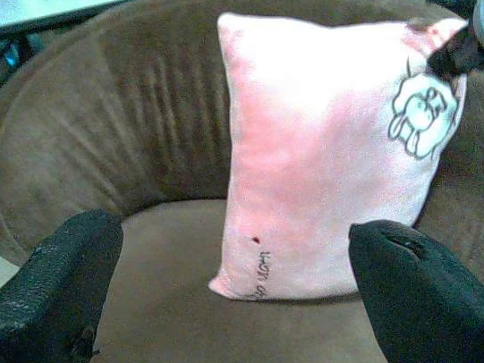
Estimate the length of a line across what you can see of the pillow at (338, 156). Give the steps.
Physical size ≈ 33.4 cm
Edge pixels: (334, 295), (343, 26)
Apparent size = √((343 - 334)² + (295 - 26)²) = 269 px
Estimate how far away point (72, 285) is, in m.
0.069
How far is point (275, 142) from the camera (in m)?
0.391
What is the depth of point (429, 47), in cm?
36.3
